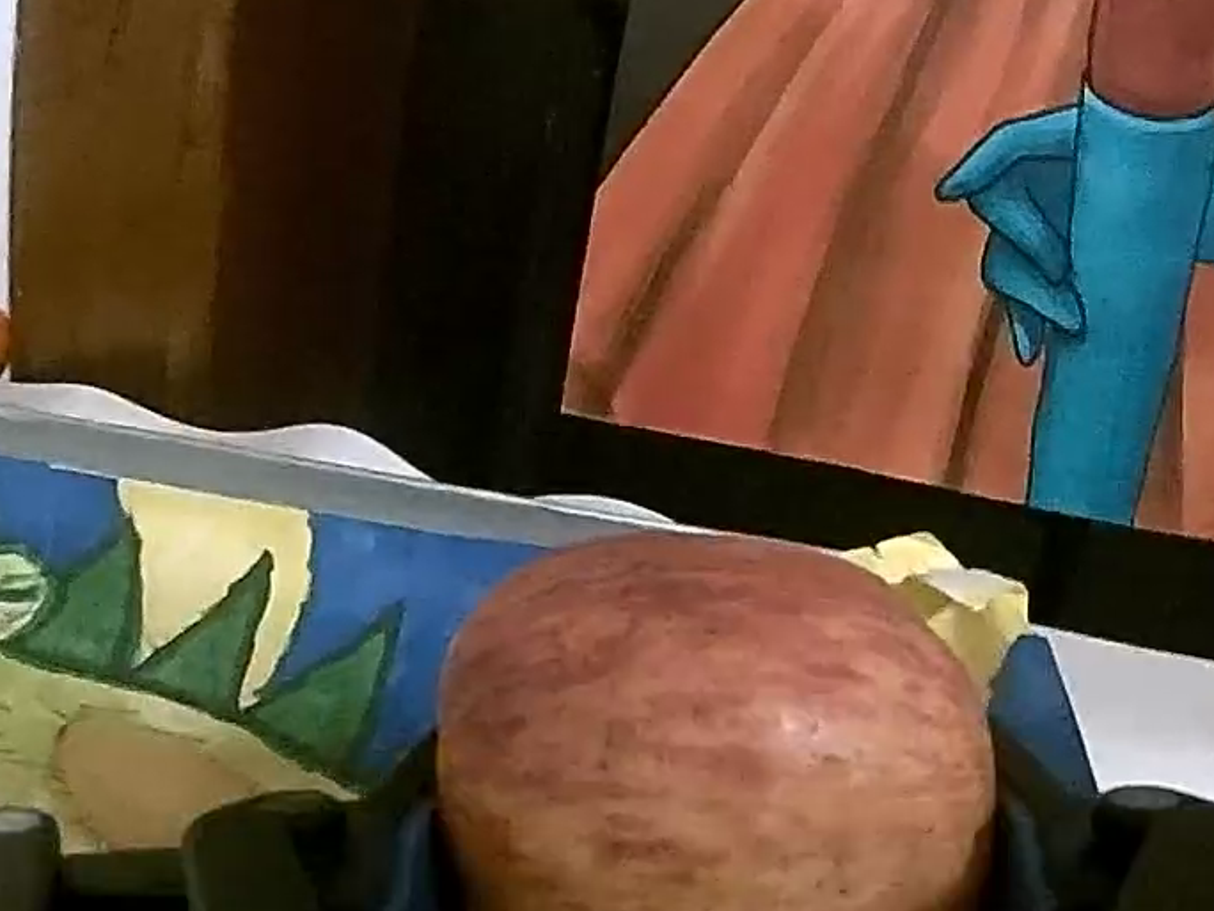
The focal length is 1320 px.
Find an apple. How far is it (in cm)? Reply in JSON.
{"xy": [709, 757], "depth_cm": 10.5}
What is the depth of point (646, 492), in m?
0.687
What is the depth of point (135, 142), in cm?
38.7
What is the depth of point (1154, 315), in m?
0.633
